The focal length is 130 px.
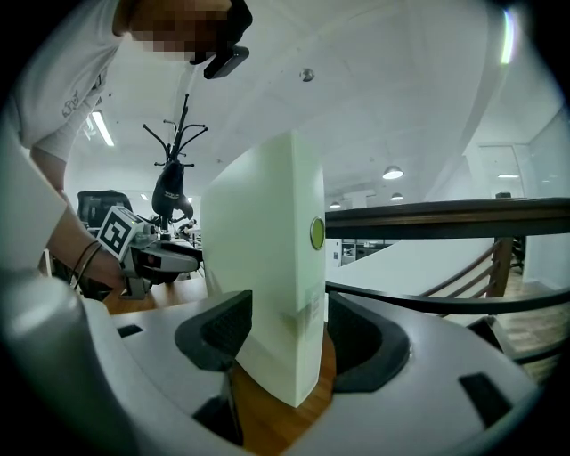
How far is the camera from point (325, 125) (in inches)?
111.00

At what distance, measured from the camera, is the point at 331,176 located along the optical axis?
5.44 meters

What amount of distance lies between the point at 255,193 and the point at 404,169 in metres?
6.21

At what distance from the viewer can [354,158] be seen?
4010 millimetres

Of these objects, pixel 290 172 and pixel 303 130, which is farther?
pixel 303 130

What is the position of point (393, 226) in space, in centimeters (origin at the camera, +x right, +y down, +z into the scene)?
(24.7, -0.2, 26.0)

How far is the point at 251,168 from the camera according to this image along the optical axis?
0.378 feet

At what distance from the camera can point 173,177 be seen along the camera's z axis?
498 millimetres

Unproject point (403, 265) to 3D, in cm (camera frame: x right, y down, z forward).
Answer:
(134.6, 43.5, 120.4)

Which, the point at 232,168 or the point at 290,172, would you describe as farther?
the point at 232,168

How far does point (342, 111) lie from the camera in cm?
232.2

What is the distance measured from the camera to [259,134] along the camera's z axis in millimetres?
3177

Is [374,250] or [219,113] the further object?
[374,250]

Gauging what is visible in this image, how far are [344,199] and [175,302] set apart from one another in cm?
701.4

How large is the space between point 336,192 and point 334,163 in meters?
2.36

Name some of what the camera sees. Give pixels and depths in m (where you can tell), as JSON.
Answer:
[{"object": "dark railing", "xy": [445, 214]}, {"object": "box", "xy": [266, 266], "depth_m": 0.105}]

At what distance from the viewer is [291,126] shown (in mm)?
2919

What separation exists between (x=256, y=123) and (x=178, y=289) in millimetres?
3634
